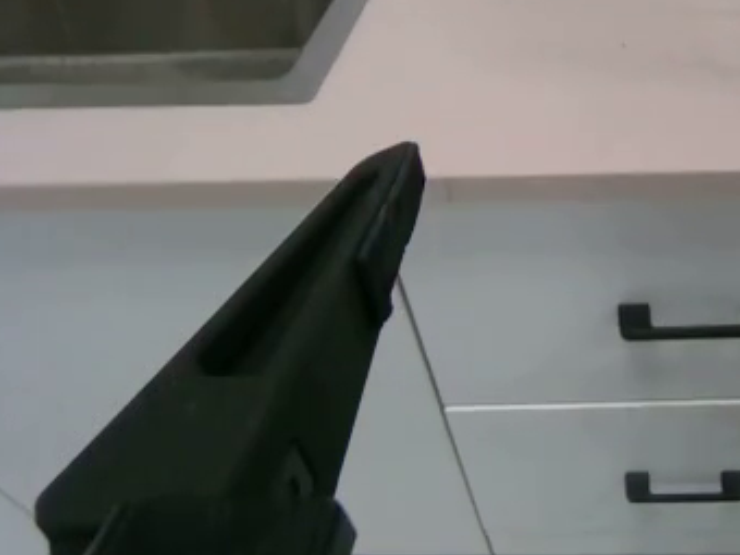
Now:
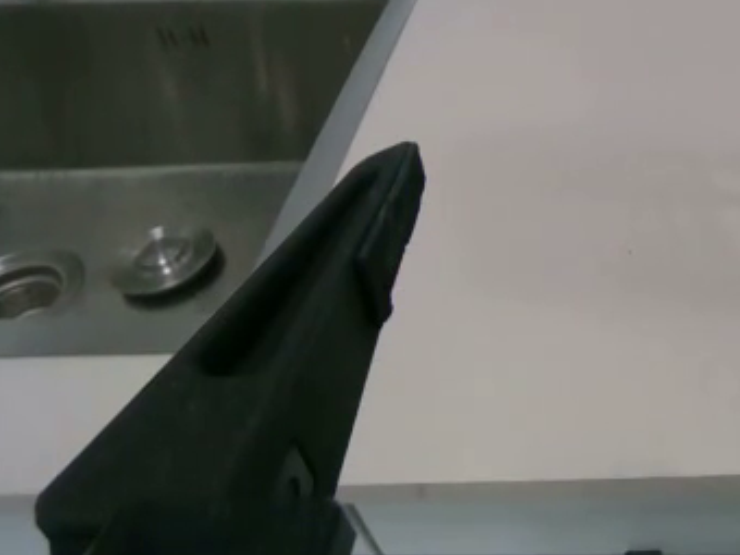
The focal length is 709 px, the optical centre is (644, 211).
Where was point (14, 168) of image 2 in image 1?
[55, 50]
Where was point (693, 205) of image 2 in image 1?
[674, 11]
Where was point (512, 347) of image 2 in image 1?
[520, 93]
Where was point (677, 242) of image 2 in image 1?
[661, 33]
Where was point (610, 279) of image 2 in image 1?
[603, 53]
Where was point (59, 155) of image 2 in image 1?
[97, 38]
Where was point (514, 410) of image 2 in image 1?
[522, 131]
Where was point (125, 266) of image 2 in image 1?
hidden
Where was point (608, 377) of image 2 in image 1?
[601, 112]
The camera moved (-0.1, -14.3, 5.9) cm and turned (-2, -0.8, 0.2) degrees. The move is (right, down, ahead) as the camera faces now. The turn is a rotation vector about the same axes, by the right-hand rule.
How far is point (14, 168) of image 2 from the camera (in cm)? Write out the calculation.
In image 1: (55, 50)
Lens distortion: too large to triangulate
Depth ≈ 63.5 cm
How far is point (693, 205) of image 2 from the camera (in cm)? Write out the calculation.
In image 1: (674, 11)
Lens distortion: small
Corrected for the turn = (674, 11) rotated by (2, 0.8, -0.2) degrees = (684, -16)
Parallax in y = -16 − 205 = -221 px
Pixels from centre = -16 − 211 = -227 px
Depth = (focal length × move down − pixels from centre × move ahead) / parallax = (709 × (-14.3) − (-227) × 5.9) / (-221) = (-10138.7 − (-1339.3)) / (-221) = -8799.4 / (-221) = 39.8 cm
